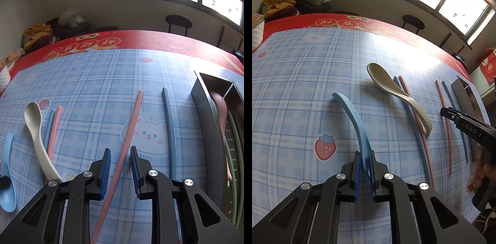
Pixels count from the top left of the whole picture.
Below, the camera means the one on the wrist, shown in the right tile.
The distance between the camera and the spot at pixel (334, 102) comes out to 5.7 inches.
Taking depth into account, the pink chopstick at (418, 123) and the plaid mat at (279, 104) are 8.1 inches apart.
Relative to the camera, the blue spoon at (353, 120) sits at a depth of 4.9 inches.
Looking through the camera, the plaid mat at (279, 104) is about 4.6 inches away.
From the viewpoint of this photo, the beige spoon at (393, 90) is 6.8 inches away.
